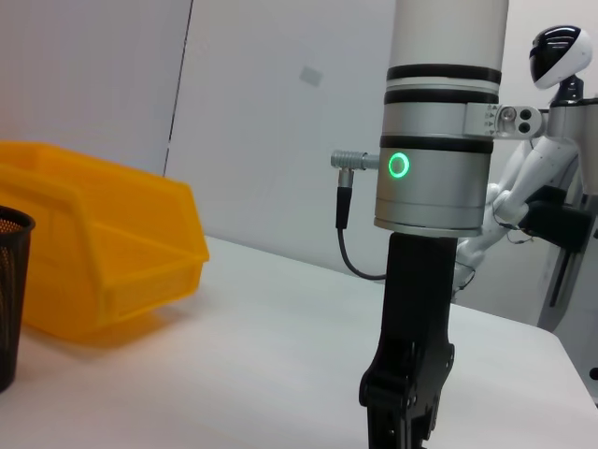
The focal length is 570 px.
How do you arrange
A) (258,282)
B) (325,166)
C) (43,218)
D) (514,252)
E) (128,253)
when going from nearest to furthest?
(43,218) → (128,253) → (258,282) → (325,166) → (514,252)

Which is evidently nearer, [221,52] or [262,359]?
[262,359]

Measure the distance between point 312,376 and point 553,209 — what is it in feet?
5.666

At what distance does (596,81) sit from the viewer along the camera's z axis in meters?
2.208

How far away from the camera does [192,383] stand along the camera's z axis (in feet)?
1.372

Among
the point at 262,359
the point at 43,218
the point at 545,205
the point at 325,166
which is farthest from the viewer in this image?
the point at 545,205

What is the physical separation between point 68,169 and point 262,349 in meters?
0.263

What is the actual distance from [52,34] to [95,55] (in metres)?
0.075

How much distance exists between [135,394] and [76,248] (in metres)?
0.112

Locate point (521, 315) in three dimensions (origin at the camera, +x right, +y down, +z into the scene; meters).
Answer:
(0.920, 0.358, 2.305)

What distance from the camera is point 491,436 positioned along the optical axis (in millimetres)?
439

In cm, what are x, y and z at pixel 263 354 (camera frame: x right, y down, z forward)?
(-2.6, 11.1, 49.5)

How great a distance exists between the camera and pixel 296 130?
835 mm

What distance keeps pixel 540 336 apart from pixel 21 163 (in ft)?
2.089

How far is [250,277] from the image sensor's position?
2.345 feet

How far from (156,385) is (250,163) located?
50.1 centimetres

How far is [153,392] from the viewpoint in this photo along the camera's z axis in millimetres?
395

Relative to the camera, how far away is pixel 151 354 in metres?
0.451

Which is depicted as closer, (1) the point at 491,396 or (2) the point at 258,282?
(1) the point at 491,396

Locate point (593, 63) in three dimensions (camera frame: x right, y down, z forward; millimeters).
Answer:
(1158, -629, 2209)

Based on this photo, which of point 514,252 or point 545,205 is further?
point 514,252

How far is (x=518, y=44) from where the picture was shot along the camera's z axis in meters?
2.352

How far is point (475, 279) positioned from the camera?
7.668 ft
